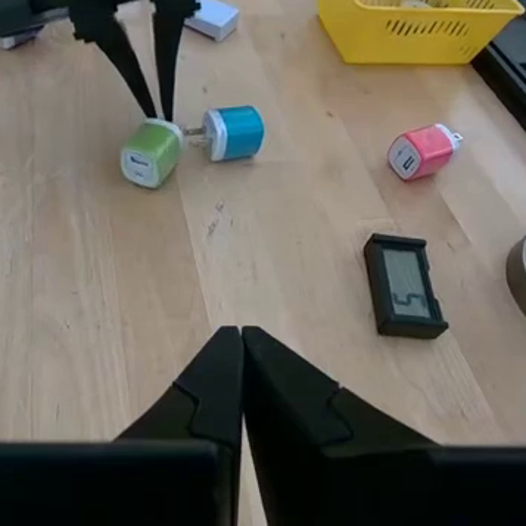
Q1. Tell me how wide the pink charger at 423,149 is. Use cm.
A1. I'd estimate 3.1 centimeters.

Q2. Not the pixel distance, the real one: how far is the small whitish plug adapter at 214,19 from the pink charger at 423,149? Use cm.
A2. It comes to 21.3 centimeters.

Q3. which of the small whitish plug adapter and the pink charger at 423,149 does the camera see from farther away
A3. The small whitish plug adapter is farther.

